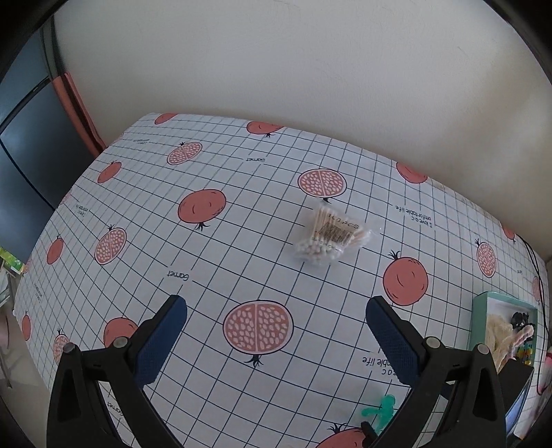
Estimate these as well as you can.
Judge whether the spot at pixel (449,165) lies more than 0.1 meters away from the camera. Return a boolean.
True
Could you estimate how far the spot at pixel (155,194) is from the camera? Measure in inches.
Roughly 11.8 inches from the viewpoint.
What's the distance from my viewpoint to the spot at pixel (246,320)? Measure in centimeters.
The spot at pixel (246,320) sits about 20.8 centimeters away.
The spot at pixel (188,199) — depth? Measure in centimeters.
Depth: 28.9 centimeters.
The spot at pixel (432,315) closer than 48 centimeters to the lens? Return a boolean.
True
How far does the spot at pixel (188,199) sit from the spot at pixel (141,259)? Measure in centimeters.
10.9 centimeters or so.
